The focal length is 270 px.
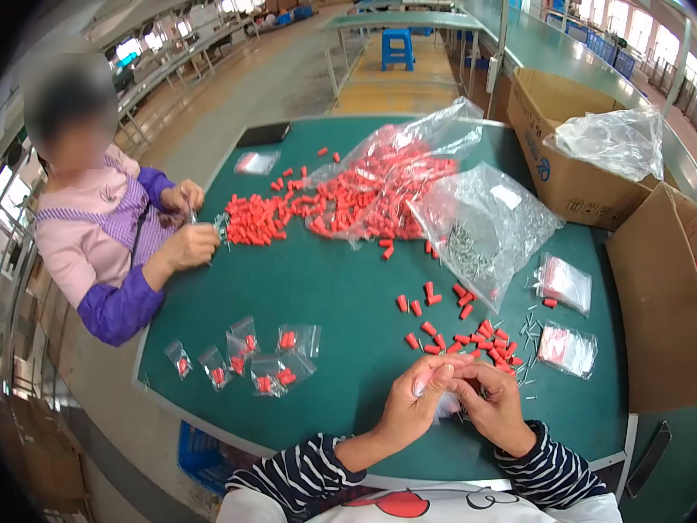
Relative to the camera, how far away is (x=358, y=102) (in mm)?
1903

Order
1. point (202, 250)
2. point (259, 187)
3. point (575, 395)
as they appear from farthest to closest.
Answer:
1. point (259, 187)
2. point (202, 250)
3. point (575, 395)

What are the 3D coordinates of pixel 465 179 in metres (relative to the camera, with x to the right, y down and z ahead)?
(0.185, -0.132, 0.387)

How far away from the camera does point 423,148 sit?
49.7cm

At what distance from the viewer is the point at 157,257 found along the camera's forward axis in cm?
39.5

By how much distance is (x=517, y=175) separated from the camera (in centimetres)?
48.0

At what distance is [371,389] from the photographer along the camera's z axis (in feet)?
1.12

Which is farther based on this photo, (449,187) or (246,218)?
(246,218)

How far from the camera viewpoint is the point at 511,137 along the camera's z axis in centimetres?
53.6

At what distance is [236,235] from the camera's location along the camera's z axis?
508 millimetres

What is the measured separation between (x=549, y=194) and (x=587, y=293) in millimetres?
198

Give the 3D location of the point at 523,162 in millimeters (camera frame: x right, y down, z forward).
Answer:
(403, -234, 497)

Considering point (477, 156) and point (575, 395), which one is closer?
point (575, 395)

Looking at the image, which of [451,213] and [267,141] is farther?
[267,141]

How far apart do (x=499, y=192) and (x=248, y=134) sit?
0.66 m

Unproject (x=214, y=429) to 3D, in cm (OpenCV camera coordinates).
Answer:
(-22.7, 27.4, 33.9)

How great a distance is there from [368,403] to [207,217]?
51.1 centimetres

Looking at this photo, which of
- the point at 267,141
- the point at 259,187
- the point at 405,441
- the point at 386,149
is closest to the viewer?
the point at 405,441

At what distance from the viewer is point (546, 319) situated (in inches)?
12.99

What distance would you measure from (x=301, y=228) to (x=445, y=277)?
0.27 metres

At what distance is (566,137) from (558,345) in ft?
1.12

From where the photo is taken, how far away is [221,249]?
51.3cm

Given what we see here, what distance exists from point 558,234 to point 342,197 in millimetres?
418
